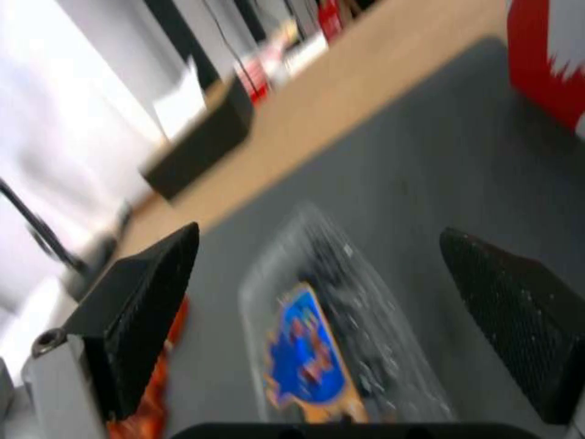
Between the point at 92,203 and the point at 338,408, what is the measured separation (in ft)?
2.725

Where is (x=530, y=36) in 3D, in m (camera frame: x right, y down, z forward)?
(0.161, -0.094, 0.201)

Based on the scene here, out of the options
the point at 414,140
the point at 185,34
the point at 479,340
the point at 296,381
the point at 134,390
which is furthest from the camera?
the point at 185,34

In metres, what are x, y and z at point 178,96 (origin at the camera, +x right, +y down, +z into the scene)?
(-0.233, -0.185, 0.592)

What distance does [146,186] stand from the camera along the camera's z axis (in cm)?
71.6

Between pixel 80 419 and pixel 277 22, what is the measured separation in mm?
1601

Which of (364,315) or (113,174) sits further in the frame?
(113,174)

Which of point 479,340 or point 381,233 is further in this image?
point 381,233

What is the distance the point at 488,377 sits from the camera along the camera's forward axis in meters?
0.168

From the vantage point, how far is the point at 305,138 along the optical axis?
0.427 meters

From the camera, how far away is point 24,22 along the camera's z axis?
552 mm

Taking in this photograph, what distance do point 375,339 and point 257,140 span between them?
37.2 cm

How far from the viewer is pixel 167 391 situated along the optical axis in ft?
1.056

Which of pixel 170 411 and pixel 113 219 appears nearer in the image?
pixel 170 411

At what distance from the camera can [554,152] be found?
21.0 cm

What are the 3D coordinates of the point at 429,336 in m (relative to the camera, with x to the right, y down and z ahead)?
(0.090, 0.059, 0.197)

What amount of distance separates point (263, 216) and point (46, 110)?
0.598m

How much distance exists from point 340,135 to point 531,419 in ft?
0.934

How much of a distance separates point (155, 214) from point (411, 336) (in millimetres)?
582

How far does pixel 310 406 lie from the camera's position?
0.210 m

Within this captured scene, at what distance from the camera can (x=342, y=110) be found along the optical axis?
40.7 centimetres

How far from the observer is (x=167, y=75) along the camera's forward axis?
72.5cm

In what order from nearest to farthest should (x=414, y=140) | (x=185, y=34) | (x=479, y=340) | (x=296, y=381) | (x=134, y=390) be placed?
(x=134, y=390) < (x=479, y=340) < (x=296, y=381) < (x=414, y=140) < (x=185, y=34)
